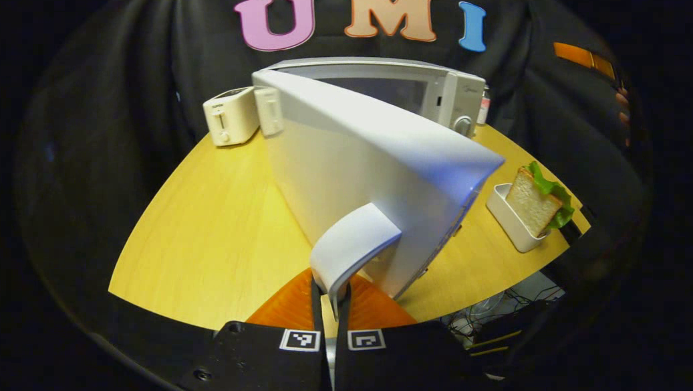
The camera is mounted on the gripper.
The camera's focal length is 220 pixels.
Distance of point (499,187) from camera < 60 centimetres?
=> yes
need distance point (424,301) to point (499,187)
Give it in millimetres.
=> approximately 286 millimetres
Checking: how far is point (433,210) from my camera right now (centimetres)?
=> approximately 8 centimetres
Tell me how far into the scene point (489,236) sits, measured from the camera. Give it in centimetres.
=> approximately 30 centimetres
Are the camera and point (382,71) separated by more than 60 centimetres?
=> no
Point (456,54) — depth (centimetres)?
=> approximately 58 centimetres
